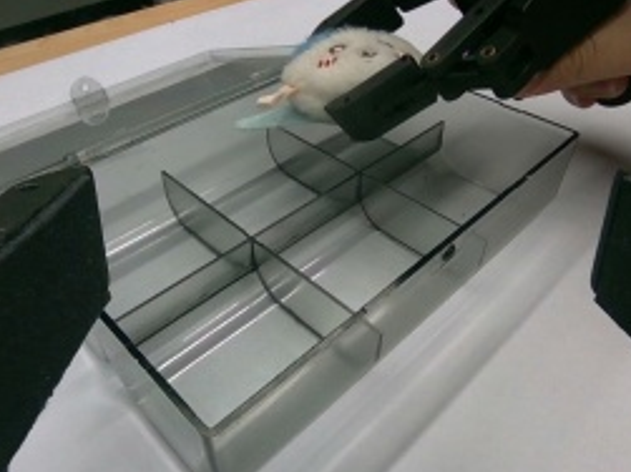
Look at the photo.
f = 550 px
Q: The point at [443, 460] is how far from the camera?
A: Roughly 16.5cm
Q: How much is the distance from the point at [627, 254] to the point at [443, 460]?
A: Roughly 10.1cm
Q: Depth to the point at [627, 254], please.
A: Roughly 8.8cm
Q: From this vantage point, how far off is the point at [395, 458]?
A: Roughly 16.5cm
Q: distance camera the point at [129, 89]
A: Roughly 34.2cm
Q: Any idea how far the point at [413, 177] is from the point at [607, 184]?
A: Roughly 9.9cm
